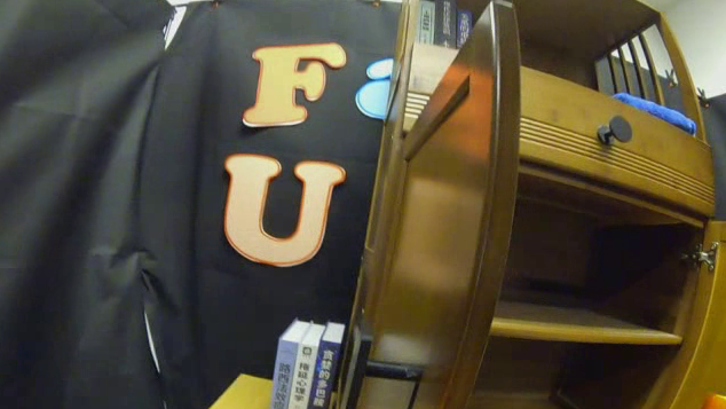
How far do you reckon the shoe cabinet @ (569,172) is from point (230,238)? No need to be exact. Spell it out. -> Seventy-nine centimetres.
How far do you reckon point (290,183) is from point (121,291)? No need to be exact. Spell it out. -> Fifty-five centimetres.
How far do you reckon point (60,211) is from point (250,150)? No need to be exact. Spell it out. -> Fifty-two centimetres.
How far do you reckon point (14,300) is from point (416,83)? No need to be exact. Spell it out. -> Eighty-eight centimetres.
